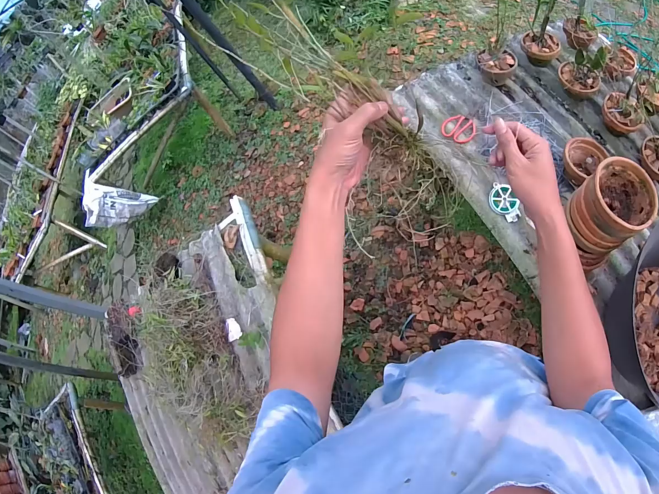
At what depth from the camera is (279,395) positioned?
0.34m

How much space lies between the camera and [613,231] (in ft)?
1.48

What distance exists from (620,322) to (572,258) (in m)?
0.55

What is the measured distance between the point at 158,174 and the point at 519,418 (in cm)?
267.5

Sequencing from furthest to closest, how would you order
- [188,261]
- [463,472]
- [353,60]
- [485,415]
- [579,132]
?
[353,60] → [188,261] → [579,132] → [485,415] → [463,472]

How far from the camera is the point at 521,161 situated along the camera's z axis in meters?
0.36

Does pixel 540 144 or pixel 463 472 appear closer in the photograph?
pixel 463 472

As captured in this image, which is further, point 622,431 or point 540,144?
point 540,144

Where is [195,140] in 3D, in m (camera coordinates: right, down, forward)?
(-1.001, -0.769, 2.285)

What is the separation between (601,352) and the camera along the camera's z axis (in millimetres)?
297

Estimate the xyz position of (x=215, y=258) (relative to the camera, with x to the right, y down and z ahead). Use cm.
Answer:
(-41.0, 3.7, 117.8)

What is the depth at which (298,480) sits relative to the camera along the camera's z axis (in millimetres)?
222

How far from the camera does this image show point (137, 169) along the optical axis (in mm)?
2405

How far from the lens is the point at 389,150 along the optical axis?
40.1 cm

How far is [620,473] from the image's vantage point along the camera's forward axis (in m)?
0.14

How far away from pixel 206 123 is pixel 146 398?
6.503 ft

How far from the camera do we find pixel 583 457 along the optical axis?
16.0 cm

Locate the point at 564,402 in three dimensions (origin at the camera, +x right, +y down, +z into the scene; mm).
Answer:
(279, 191, 313)

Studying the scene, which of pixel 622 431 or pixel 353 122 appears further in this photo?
pixel 353 122

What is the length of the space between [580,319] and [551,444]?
0.20 metres

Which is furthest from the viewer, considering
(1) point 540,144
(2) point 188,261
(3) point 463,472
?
(2) point 188,261

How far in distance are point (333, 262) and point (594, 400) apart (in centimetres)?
34.7

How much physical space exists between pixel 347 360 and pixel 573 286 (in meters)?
1.24
